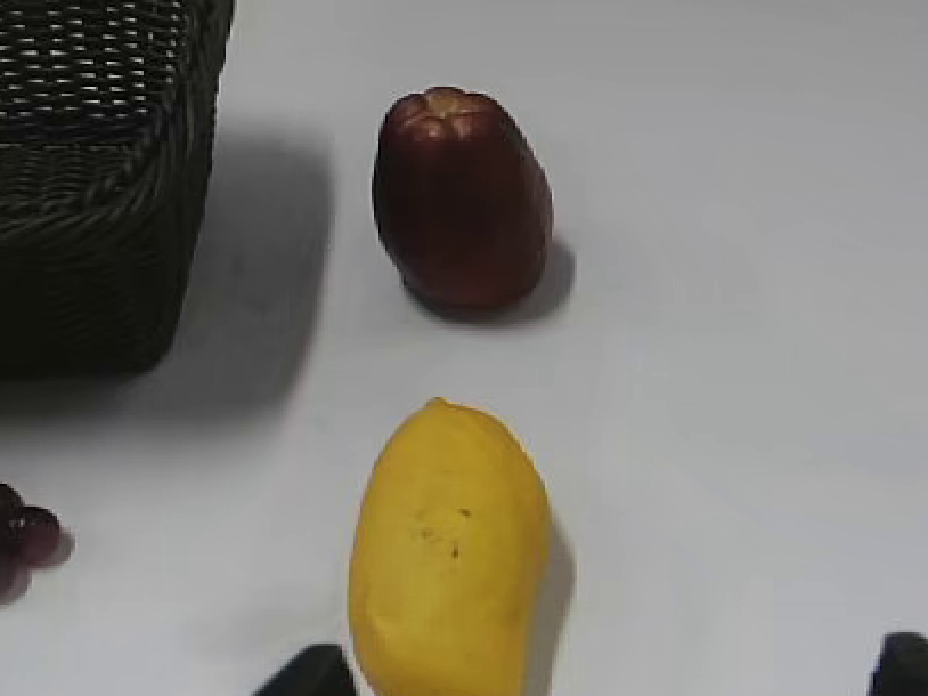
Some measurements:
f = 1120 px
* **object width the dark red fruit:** 75 mm
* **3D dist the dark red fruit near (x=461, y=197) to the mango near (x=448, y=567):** 175 mm
